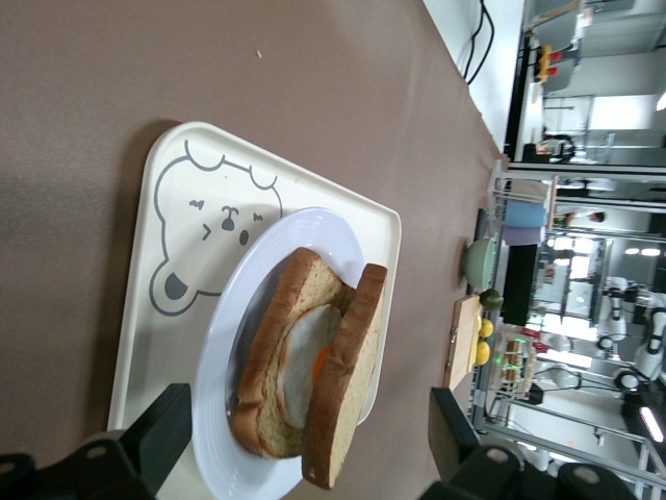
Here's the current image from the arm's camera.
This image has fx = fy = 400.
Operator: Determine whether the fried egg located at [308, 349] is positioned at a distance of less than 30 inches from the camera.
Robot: yes
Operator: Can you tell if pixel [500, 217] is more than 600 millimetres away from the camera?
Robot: yes
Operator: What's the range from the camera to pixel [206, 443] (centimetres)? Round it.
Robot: Looks like 23 centimetres.
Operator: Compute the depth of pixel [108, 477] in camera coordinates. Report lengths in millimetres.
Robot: Around 93 millimetres.
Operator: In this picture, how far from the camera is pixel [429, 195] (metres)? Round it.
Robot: About 0.67 metres from the camera.
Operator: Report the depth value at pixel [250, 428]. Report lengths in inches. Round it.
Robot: Close to 10 inches.
